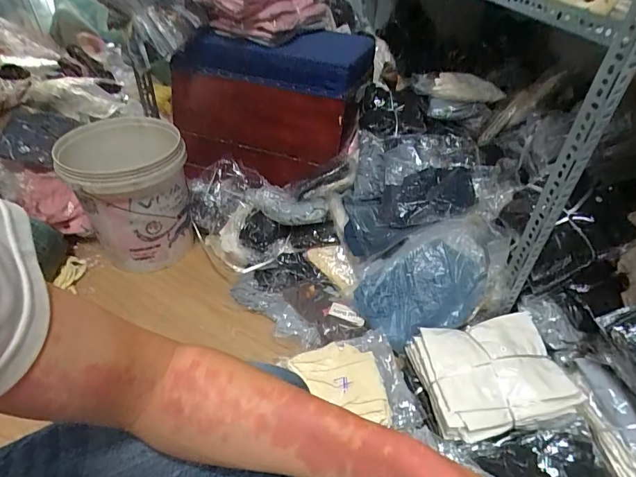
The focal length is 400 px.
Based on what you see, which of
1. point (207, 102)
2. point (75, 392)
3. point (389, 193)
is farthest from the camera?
point (207, 102)

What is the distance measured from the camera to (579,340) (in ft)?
2.71

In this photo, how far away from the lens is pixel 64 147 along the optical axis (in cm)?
100.1

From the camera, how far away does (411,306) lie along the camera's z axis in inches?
36.72

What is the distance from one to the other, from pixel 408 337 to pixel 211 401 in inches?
27.00

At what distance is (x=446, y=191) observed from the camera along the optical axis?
3.153ft

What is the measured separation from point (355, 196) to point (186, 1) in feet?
2.46

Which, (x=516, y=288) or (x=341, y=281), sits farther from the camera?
(x=341, y=281)

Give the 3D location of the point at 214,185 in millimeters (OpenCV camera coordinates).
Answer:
(-314, -160, 1206)

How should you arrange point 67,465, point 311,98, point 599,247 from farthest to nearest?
point 311,98 > point 599,247 > point 67,465

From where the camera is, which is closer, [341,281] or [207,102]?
[341,281]

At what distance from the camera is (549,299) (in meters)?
0.87

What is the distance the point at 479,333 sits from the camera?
2.869 ft

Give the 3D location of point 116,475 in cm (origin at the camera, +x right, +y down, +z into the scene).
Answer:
(-17.9, 21.1, 35.5)

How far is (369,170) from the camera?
42.55 inches

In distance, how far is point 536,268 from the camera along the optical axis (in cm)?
84.7

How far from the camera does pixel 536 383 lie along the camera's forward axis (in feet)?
2.52

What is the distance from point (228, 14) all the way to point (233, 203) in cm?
52.4

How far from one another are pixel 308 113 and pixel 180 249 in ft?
1.83

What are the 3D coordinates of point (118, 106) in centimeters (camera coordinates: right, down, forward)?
(-71.0, -47.0, 141.9)

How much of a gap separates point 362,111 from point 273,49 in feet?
1.18

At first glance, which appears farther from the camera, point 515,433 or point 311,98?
point 311,98

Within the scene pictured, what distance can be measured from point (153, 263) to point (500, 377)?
929 mm
